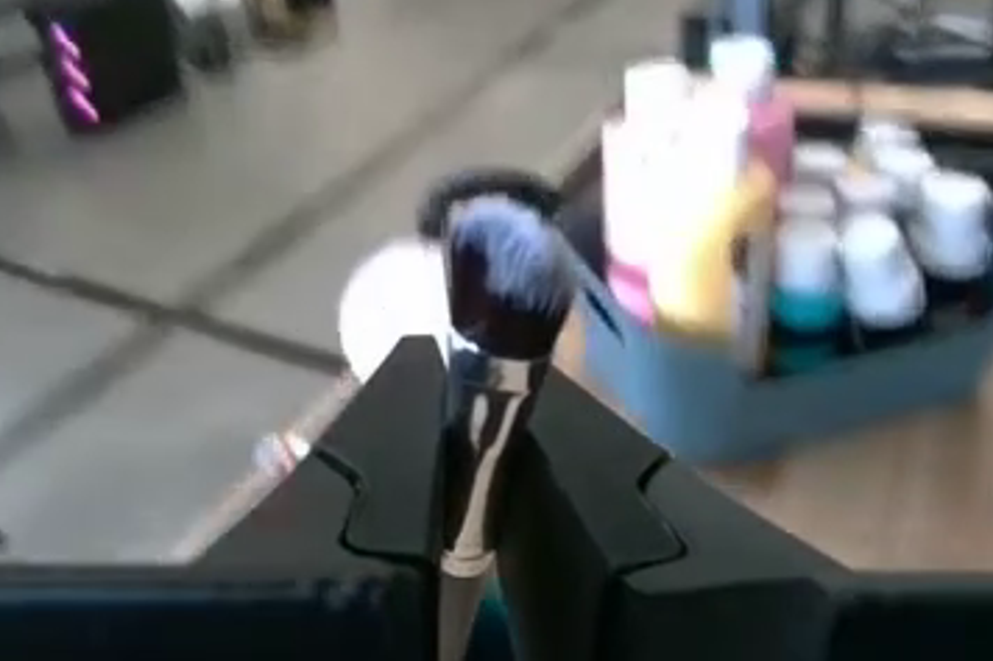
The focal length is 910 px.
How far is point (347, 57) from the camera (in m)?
3.932
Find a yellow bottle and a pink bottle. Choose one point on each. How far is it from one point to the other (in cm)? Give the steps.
Yellow bottle: at (709, 263), depth ≈ 37.3 cm
Pink bottle: at (740, 59), depth ≈ 42.4 cm
Gap across the image ≈ 10.0 cm
Depth gap = 42.4 − 37.3 = 5.1 cm
Total distance = √(gap across the image² + depth gap²) = √(10.0² + 5.1²) = 11.2 cm
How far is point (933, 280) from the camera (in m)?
0.420
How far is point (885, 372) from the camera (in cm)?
40.1
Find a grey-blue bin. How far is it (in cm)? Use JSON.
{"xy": [723, 416], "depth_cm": 39.5}
